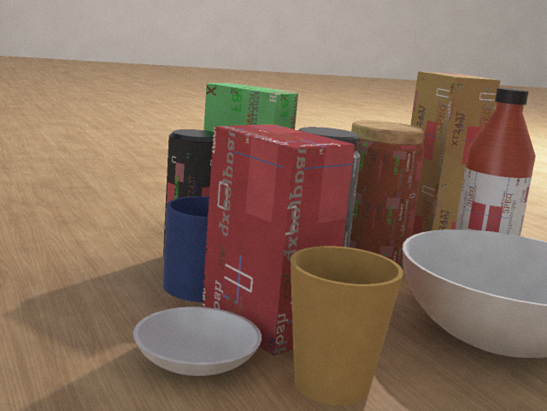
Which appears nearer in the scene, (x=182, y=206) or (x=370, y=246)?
(x=182, y=206)

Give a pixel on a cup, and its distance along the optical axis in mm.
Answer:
[340,319], 420 mm

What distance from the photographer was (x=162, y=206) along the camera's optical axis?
87.9 cm

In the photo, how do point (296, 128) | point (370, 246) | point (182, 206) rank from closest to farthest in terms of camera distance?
point (182, 206) < point (370, 246) < point (296, 128)

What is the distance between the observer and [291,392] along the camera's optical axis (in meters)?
0.46

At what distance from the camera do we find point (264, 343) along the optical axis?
509 millimetres

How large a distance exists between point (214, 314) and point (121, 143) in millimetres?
836

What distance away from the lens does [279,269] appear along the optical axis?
487 millimetres

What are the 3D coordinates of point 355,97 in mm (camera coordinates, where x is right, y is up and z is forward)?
(341, 452, 2761)

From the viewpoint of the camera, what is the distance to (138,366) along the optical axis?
47.1 centimetres

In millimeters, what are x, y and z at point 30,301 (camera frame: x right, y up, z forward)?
(-206, -81, 559)

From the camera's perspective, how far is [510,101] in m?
0.64

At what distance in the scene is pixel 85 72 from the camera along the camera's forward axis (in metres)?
2.78

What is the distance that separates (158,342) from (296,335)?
11.2 centimetres

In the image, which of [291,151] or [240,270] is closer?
[291,151]

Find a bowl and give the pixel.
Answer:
[197,340]

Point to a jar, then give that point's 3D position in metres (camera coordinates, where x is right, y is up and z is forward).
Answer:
(386, 187), at (0.119, 0.019, 0.693)

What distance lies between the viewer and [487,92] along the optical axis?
0.75m

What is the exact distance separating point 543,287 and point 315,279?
0.31 metres

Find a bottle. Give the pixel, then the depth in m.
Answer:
[498, 169], 0.642 m

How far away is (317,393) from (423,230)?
38.6 centimetres
